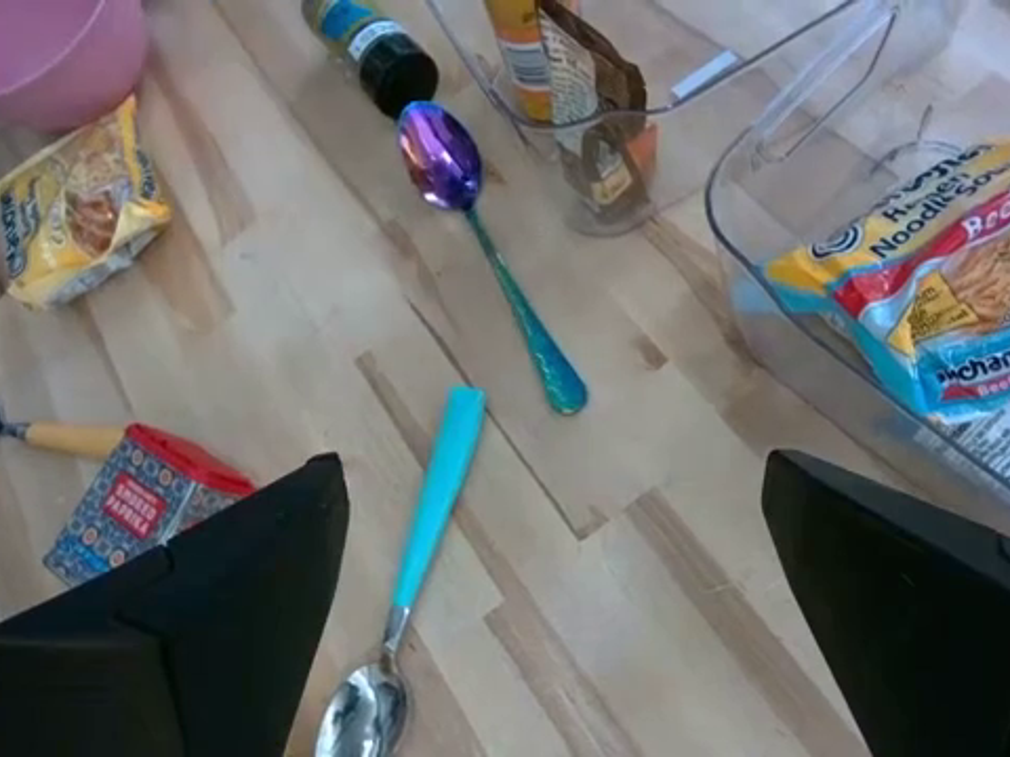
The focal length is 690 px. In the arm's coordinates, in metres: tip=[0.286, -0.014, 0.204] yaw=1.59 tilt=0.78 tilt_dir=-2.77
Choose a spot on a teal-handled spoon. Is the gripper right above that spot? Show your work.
Teal-handled spoon: pixel (438, 148)
Spot straight below the gripper: (690, 582)
Offset right in the image ≈ -0.114 m
Offset up in the image ≈ 0.232 m
Image right, in the arm's axes = (cos(yaw), sin(yaw)) = (cos(1.59), sin(1.59)) = (-0.019, 1.000)
Image up, in the arm's axes = (-sin(yaw), cos(yaw)) = (-1.000, -0.019)
Move = offset right × image right + offset up × image up = -0.114 × (-0.019, 1.000) + 0.232 × (-1.000, -0.019) = (-0.230, -0.118) m
Goal = tip + move = (0.286, -0.014) + (-0.230, -0.118) = (0.056, -0.132) m
Length of the move = √((-0.230)² + (-0.118)²) = 0.259 m
Lined up (within 0.02 m)? 0.259 ≥ 0.02, so no
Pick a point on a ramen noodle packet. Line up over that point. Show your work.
Ramen noodle packet: pixel (83, 209)
Spot straight below the gripper: (690, 582)
Offset right in the image ≈ -0.342 m
Offset up in the image ≈ 0.223 m
Image right, in the arm's axes = (cos(yaw), sin(yaw)) = (cos(1.59), sin(1.59)) = (-0.019, 1.000)
Image up, in the arm's axes = (-sin(yaw), cos(yaw)) = (-1.000, -0.019)
Move = offset right × image right + offset up × image up = -0.342 × (-0.019, 1.000) + 0.223 × (-1.000, -0.019) = (-0.217, -0.346) m
Goal = tip + move = (0.286, -0.014) + (-0.217, -0.346) = (0.069, -0.360) m
Length of the move = √((-0.217)² + (-0.346)²) = 0.408 m
Lined up before the move (within 0.02 m)? 0.408 ≥ 0.02, so no
